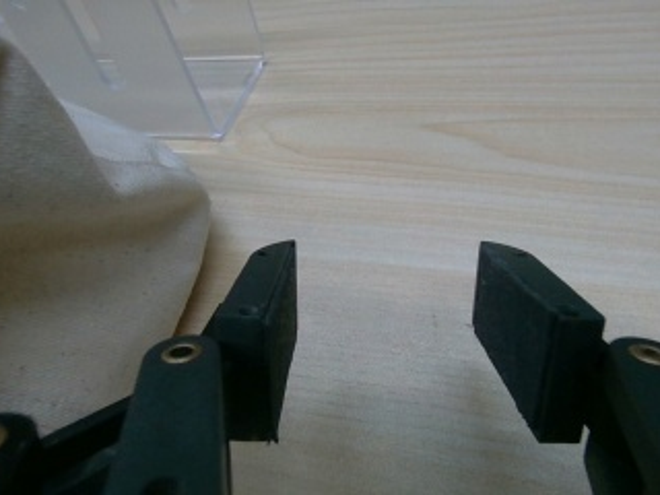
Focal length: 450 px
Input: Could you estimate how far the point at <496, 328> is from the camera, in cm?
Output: 8.6 centimetres
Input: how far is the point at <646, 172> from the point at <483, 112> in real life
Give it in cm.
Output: 6.3 centimetres
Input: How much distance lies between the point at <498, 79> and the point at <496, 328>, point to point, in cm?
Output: 14.2 centimetres
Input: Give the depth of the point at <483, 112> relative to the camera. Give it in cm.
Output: 17.9 centimetres
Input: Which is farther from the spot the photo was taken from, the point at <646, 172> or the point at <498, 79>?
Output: the point at <498, 79>
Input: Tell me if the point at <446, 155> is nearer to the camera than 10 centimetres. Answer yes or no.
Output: no
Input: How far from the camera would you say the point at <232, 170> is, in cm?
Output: 18.4 centimetres
